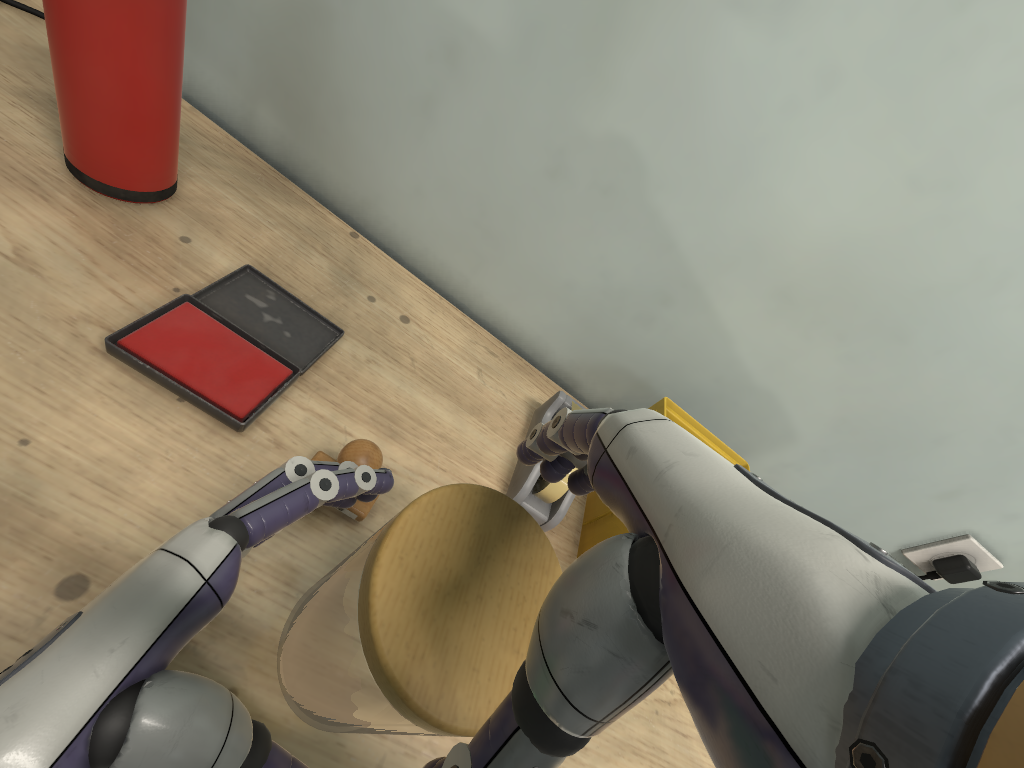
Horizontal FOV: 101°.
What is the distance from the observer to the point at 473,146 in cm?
44.7

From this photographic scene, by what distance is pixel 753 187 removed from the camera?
15.84 inches

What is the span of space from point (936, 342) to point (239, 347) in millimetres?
682

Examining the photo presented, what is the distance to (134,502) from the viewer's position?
275 mm

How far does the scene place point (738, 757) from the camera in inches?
2.45

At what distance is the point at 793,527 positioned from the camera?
7.5 cm

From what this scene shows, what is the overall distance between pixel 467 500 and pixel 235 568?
96 millimetres

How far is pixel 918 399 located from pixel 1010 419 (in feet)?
0.307

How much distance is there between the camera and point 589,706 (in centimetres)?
9.2

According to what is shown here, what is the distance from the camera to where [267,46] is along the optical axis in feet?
1.444

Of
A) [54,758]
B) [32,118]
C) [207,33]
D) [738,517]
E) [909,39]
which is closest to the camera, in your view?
[738,517]

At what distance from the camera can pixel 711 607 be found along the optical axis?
70 mm

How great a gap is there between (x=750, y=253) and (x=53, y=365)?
595mm

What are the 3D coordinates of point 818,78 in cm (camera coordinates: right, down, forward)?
(25.0, -24.9, 34.4)

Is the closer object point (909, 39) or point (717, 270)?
point (909, 39)

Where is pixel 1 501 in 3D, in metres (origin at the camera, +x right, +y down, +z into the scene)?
(-0.293, 0.067, 0.242)

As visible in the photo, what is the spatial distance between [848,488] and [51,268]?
2.952 feet

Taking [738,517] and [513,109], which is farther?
[513,109]

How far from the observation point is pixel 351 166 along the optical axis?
1.631 ft

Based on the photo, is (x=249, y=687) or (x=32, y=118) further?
(x=32, y=118)

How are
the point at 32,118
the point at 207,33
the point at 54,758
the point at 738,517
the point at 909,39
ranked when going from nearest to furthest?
the point at 738,517
the point at 54,758
the point at 909,39
the point at 32,118
the point at 207,33

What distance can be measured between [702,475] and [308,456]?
0.337 m

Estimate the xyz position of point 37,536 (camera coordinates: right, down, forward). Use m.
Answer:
(-0.273, 0.088, 0.243)
